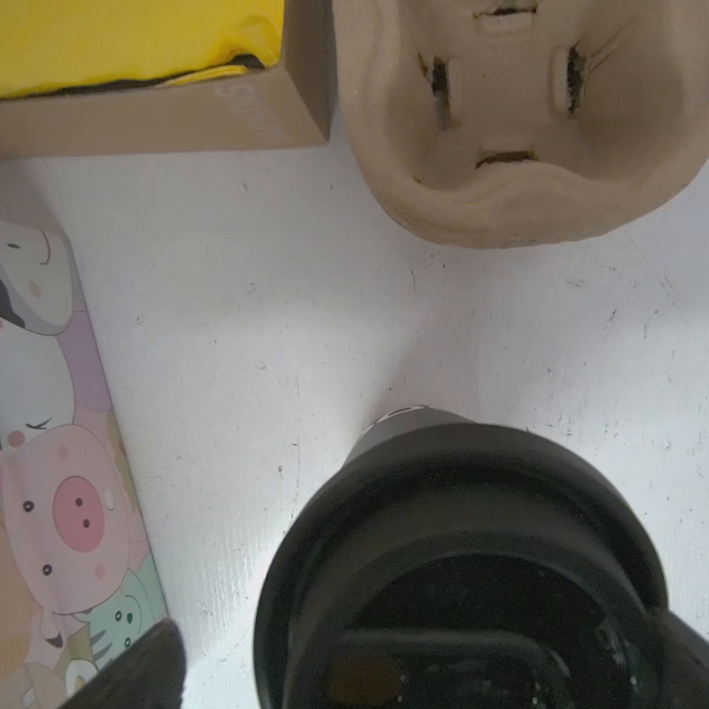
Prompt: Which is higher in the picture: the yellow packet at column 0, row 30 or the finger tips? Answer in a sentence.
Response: In the picture, the yellow packet at column 0, row 30 appears higher than the finger tips.

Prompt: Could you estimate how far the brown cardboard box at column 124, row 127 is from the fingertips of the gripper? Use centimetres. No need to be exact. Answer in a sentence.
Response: The distance separating the brown cardboard box at column 124, row 127 from the fingertips is 19 cm.

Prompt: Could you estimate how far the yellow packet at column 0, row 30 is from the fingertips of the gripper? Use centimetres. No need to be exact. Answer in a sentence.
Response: The distance separating the yellow packet at column 0, row 30 from the fingertips is 21 cm.

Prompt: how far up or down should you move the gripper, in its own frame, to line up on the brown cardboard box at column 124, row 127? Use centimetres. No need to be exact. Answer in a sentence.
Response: The up/down move of the end effector in its own frame that lines it up with the brown cardboard box at column 124, row 127 is 10 cm up.

